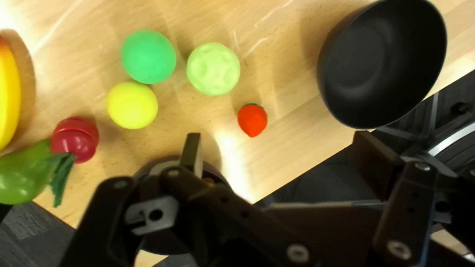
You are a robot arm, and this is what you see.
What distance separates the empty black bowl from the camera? 0.396 metres
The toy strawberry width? 0.041 metres
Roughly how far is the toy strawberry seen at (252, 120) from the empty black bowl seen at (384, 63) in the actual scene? 0.213 metres
